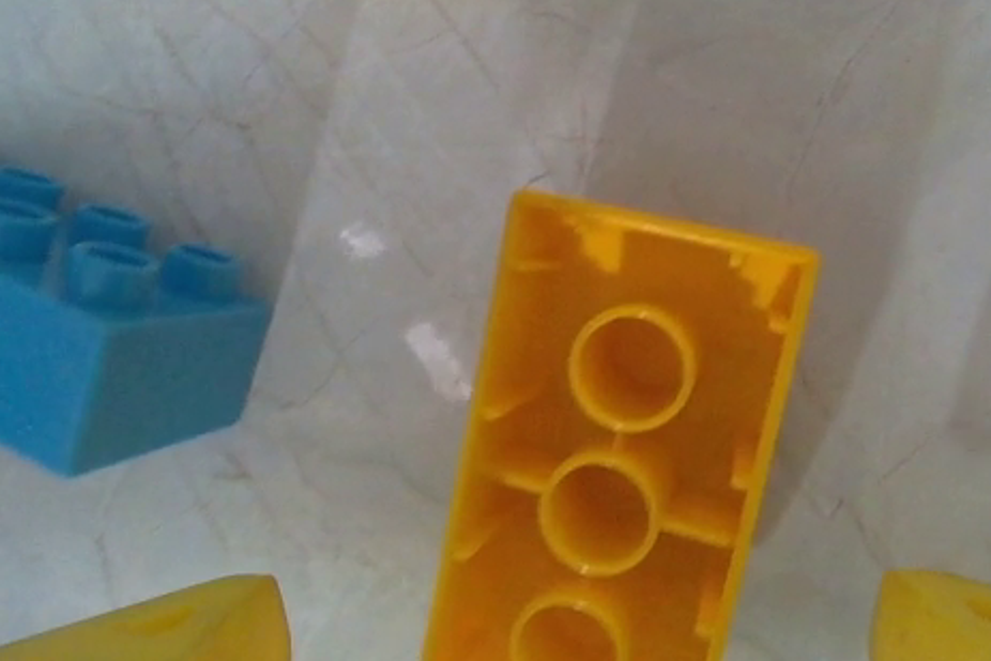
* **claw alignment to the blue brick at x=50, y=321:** Left by 59 mm, up by 29 mm.
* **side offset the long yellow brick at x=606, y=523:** Right by 3 mm.
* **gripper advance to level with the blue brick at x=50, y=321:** 14 mm.
